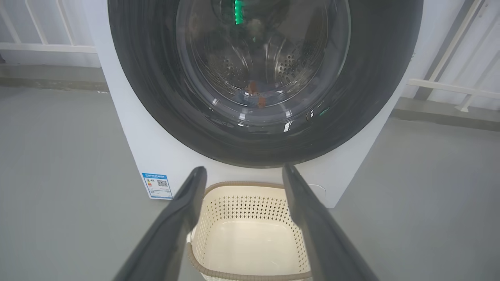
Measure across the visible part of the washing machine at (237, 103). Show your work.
Real size ≈ 58.8 cm
Edges: (114, 103), (394, 103)
Size in pixels = 394 - 114 = 280 px
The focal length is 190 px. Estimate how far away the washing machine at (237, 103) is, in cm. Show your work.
Distance = focal length × real size / size in pixels = 190 × 58.8 / 280 = 39.9 cm
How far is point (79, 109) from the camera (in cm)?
89.0
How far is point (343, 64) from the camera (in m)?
0.34
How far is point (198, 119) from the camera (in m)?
0.38
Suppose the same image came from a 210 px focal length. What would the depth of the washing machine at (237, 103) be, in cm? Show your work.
Distance = focal length × real size / size in pixels = 210 × 58.8 / 280 = 44.1 cm
